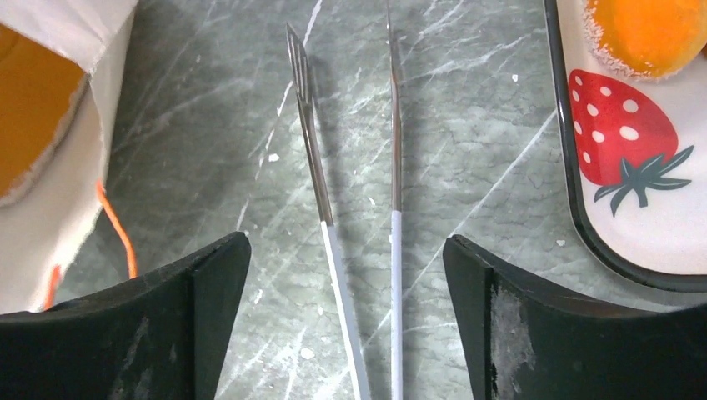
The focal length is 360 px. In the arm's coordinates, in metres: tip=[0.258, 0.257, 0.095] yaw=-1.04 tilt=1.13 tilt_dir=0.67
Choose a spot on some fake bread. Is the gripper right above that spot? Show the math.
Fake bread: pixel (646, 33)
Where the gripper would land: (390, 258)
Gap right in the image ~ 0.135 m
Gap up in the image ~ 0.098 m
Image right, in the arm's axes = (cos(yaw), sin(yaw)) = (cos(-1.04), sin(-1.04)) = (0.506, -0.862)
Image up, in the arm's axes = (-sin(yaw), cos(yaw)) = (0.862, 0.506)
Move = gap right * image right + gap up * image up = 0.135 * (0.506, -0.862) + 0.098 * (0.862, 0.506) = (0.153, -0.067) m
New position = tip + move = (0.258, 0.257) + (0.153, -0.067) = (0.411, 0.190) m
Distance to move = sqrt(0.153**2 + (-0.067)**2) = 0.167 m
Lined up (within 0.02 m)? 0.167 >= 0.02, so no
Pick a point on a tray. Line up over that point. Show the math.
Tray: pixel (634, 133)
Where the gripper would land: (390, 258)
Gap right in the image ~ 0.143 m
Gap up in the image ~ 0.067 m
Image right, in the arm's axes = (cos(yaw), sin(yaw)) = (cos(-1.04), sin(-1.04)) = (0.506, -0.862)
Image up, in the arm's axes = (-sin(yaw), cos(yaw)) = (0.862, 0.506)
Move = gap right * image right + gap up * image up = 0.143 * (0.506, -0.862) + 0.067 * (0.862, 0.506) = (0.130, -0.089) m
New position = tip + move = (0.258, 0.257) + (0.130, -0.089) = (0.388, 0.168) m
Distance to move = sqrt(0.130**2 + (-0.089)**2) = 0.158 m
Lined up before the move (within 0.02 m)? 0.158 >= 0.02, so no
